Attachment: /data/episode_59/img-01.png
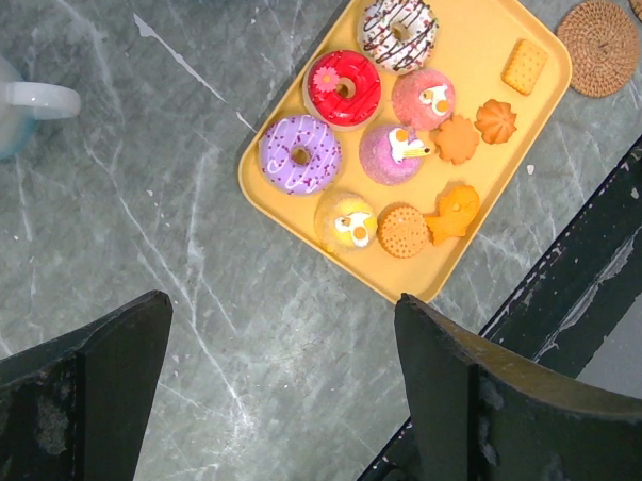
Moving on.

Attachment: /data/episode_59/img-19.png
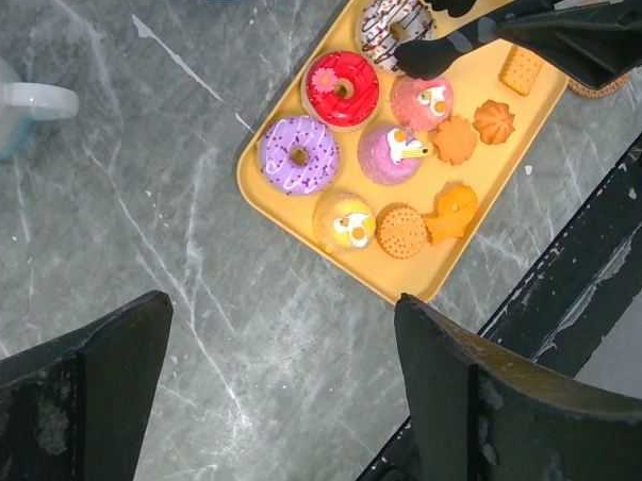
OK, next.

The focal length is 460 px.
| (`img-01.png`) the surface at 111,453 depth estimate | 10.1 centimetres |
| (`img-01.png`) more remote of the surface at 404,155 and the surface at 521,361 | the surface at 404,155 |
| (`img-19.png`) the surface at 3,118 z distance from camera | 29.1 centimetres |
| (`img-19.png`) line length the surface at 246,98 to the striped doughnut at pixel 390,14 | 14.2 centimetres |
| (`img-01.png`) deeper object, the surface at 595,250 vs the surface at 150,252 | the surface at 595,250 |
